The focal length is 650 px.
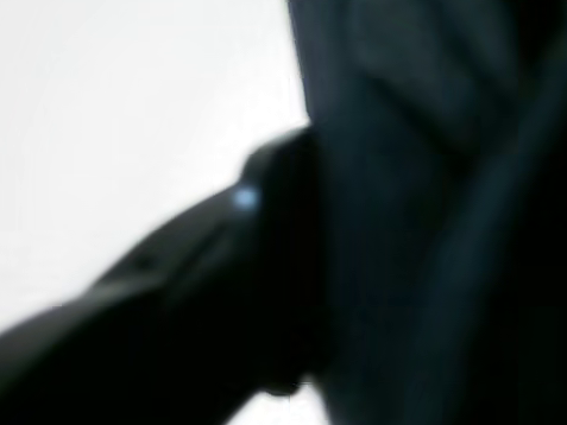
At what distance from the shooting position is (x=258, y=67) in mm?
163

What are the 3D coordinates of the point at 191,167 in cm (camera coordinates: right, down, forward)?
(-2.2, -1.2, 18.2)

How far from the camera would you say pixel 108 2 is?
18.9cm

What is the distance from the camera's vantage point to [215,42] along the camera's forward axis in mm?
170

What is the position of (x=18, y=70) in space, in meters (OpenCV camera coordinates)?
(-0.075, -0.042, 0.216)

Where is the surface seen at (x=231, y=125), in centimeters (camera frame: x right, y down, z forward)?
(-1.2, -2.2, 17.1)

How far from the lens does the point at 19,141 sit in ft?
0.729

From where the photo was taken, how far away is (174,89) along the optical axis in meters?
0.181

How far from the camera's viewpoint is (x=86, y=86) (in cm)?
20.0

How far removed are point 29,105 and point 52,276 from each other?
52mm

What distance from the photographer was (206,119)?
0.577 feet

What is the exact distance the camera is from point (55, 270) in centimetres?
22.4

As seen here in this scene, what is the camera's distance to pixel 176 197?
0.616 feet
